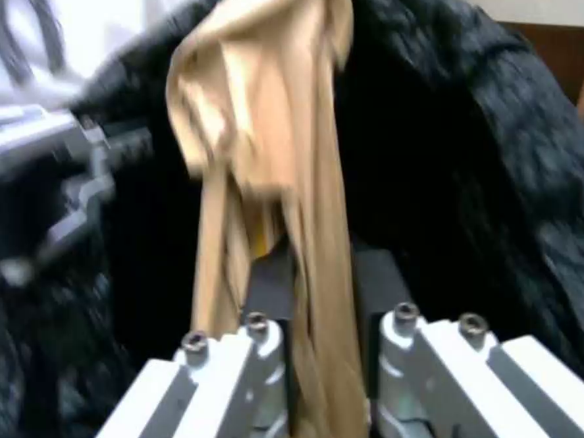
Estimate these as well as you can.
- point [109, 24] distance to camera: 15.4 inches
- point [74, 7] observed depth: 14.2 inches
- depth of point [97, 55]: 15.4 inches
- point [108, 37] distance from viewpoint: 15.5 inches
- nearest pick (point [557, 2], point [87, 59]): point [87, 59]
